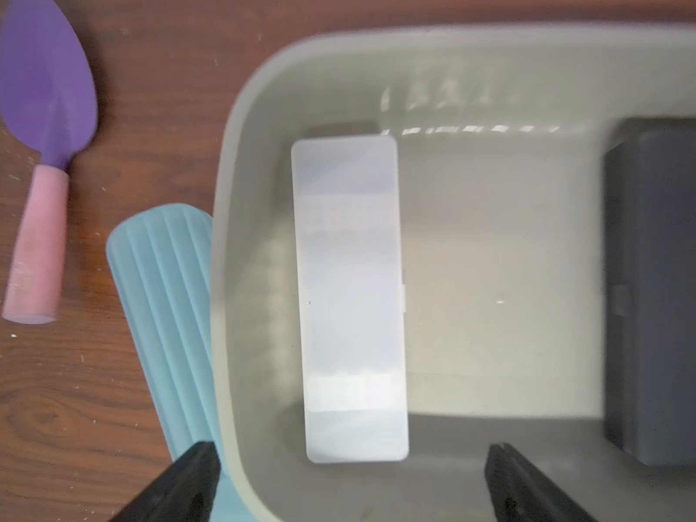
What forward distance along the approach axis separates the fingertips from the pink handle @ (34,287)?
That'd be 0.11 metres.
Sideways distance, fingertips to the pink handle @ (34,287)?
Looks like 0.21 metres left.
